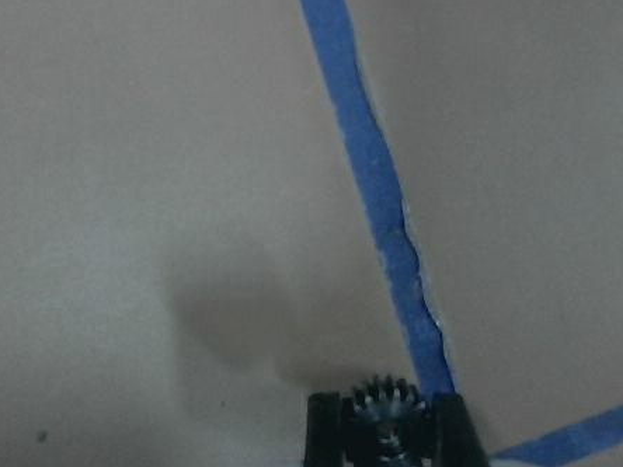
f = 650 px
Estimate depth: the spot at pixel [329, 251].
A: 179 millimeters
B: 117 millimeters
A
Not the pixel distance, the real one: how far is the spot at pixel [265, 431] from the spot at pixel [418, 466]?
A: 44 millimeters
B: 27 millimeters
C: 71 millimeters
A
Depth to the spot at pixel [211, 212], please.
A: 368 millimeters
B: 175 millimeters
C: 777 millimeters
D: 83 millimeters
B
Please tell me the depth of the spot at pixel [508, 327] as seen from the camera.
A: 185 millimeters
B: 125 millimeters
A
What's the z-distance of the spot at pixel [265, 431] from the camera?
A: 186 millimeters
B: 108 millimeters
A
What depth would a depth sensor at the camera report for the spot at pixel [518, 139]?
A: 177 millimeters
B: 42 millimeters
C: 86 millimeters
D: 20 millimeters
A
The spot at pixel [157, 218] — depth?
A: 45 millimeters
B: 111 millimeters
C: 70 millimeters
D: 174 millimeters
D
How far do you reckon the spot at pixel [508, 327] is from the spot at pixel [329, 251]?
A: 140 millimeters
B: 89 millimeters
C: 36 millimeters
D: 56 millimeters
D
